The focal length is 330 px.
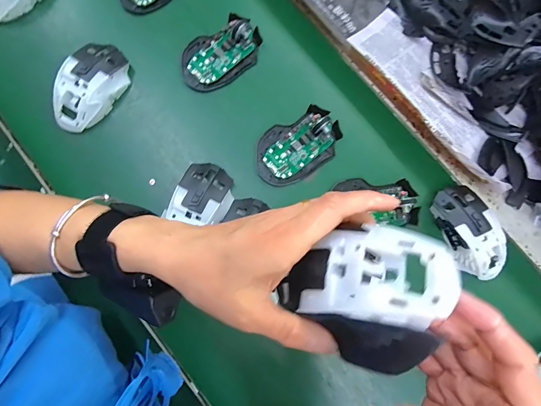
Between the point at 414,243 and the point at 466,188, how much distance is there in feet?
0.953

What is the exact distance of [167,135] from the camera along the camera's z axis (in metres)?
0.407

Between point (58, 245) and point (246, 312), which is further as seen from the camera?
point (58, 245)

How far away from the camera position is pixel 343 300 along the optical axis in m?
0.185

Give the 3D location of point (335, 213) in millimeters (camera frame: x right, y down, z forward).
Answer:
(37, 6, 195)

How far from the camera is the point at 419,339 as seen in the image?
173 mm

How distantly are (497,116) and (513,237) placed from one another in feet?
0.525

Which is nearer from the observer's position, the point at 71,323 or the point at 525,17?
the point at 71,323

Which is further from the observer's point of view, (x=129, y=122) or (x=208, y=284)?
(x=129, y=122)

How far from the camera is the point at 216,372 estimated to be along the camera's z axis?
0.389 metres

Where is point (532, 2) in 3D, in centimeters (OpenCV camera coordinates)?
(33.3, -25.7, 43.2)

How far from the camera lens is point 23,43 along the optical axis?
424 mm

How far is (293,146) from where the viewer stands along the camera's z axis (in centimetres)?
41.4

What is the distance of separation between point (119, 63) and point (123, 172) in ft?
0.450

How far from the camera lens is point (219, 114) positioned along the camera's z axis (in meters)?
0.420

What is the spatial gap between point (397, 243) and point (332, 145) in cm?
25.3

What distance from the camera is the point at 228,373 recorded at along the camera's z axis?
389 millimetres

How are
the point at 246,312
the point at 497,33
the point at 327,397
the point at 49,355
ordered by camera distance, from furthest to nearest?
the point at 497,33 > the point at 327,397 > the point at 49,355 > the point at 246,312

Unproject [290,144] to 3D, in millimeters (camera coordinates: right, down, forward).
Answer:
(24, -74, 414)

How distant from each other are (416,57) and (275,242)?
1.314ft

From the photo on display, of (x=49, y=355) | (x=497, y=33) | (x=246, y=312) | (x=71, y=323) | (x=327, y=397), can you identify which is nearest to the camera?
(x=246, y=312)

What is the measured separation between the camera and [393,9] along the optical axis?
1.516 feet

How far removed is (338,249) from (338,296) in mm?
27
